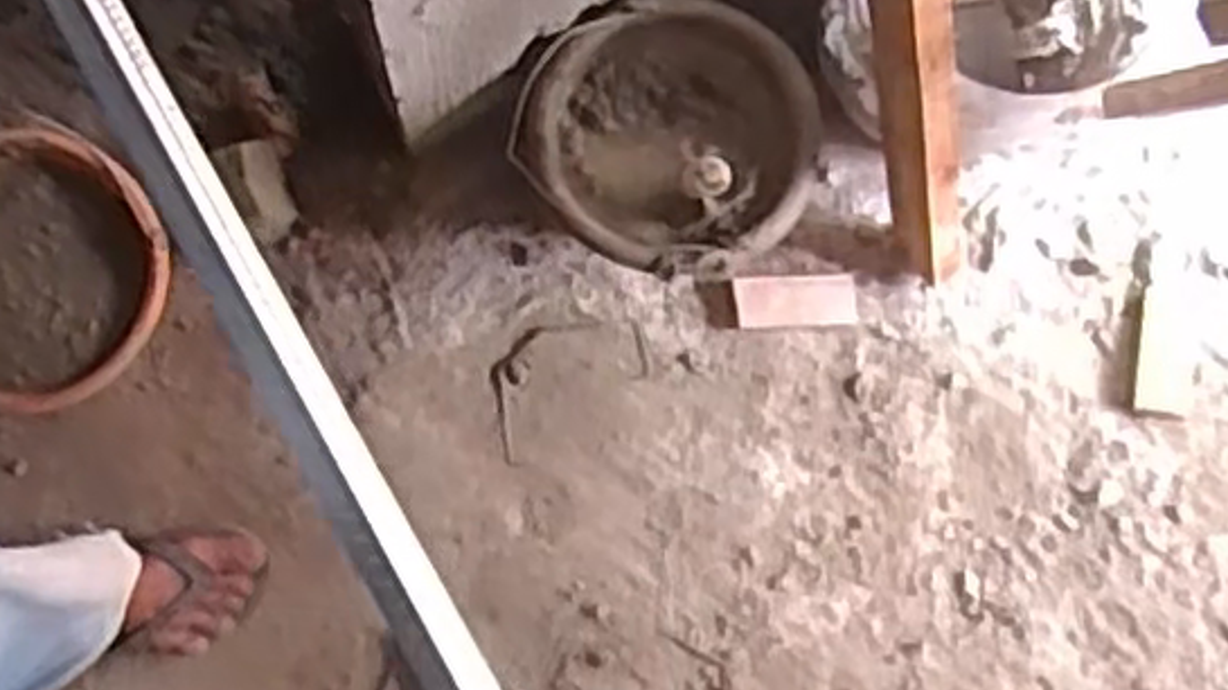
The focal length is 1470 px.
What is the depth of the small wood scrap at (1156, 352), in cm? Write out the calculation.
Edge pixels: (1156, 285), (1147, 418)
Physical size ≈ 12.4 cm
Size in the image = √((1156 - 1147)² + (418 - 285)²) = 133 px
Depth = focal length × physical size / size in the image = 1470 × 12.4 / 133 = 137.1 cm
